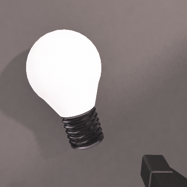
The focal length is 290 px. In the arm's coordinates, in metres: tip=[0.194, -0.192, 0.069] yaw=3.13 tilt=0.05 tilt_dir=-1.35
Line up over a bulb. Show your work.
Bulb: pixel (68, 83)
Going straight down, the gripper lands at: (59, 115)
Gap right in the picture ≈ 0.006 m
Gap up in the picture ≈ 0.028 m
Picture right, in the arm's axes = (cos(yaw), sin(yaw)) = (cos(3.13), sin(3.13)) = (-1.000, 0.012)
Picture up, in the arm's axes = (-sin(yaw), cos(yaw)) = (-0.012, -1.000)
Move = gap right × picture right + gap up × picture up = 0.006 × (-1.000, 0.012) + 0.028 × (-0.012, -1.000) = (-0.006, -0.028) m
Goal = tip + move = (0.194, -0.192) + (-0.006, -0.028) = (0.188, -0.220) m
Distance to move = √((-0.006)² + (-0.028)²) = 0.029 m
Lined up already (within 0.02 m)? 0.029 ≥ 0.02, so no
